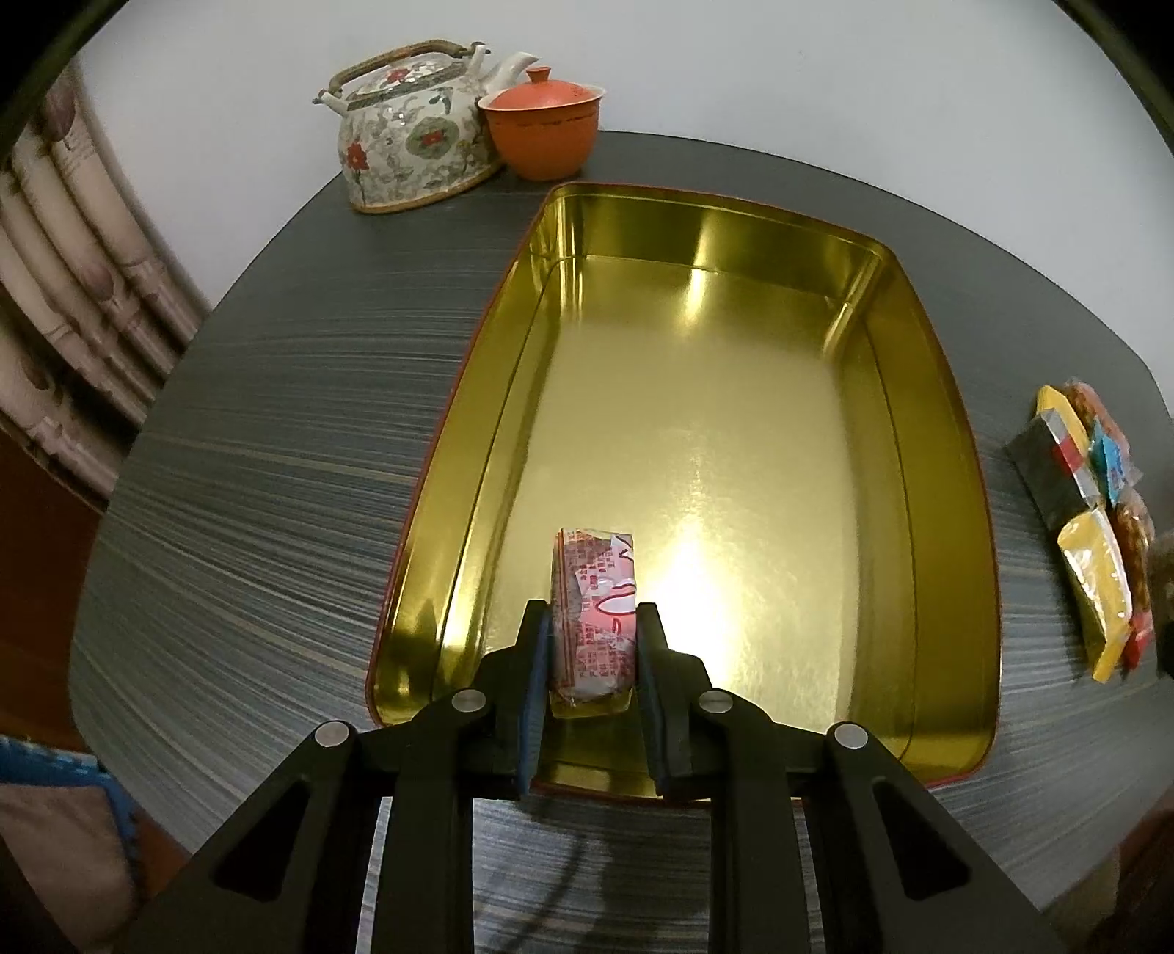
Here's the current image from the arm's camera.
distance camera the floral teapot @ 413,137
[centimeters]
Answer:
21.7 centimeters
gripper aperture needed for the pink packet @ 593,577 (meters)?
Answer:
0.021 meters
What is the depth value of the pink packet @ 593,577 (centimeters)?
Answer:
11.5 centimeters
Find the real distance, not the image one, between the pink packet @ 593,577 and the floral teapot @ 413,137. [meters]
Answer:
0.308 meters
